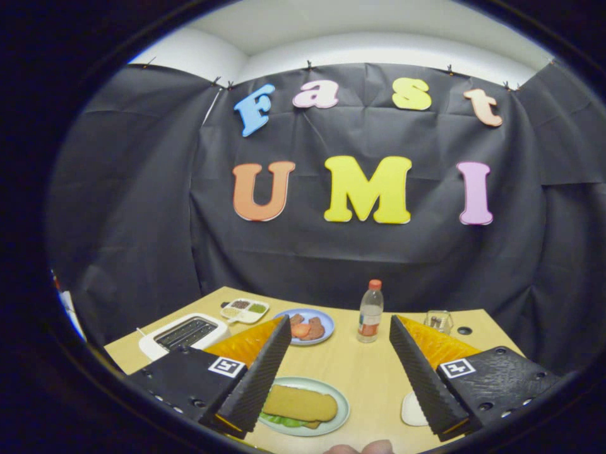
Q1. Compute the depth of the wooden table @ (370, 372) in camera coordinates. Use a full sentence.
A1. Looking through the camera, the wooden table @ (370, 372) is about 0.349 meters away.

Q2. is the small divided dish @ (245, 309) further away than 0.46 meters from cam
A2. Yes

Q3. Work out how far the orange-capped bottle @ (370, 312) is from the camera's viewpoint. Use a full sentence.
A3. The depth of the orange-capped bottle @ (370, 312) is 0.471 meters.

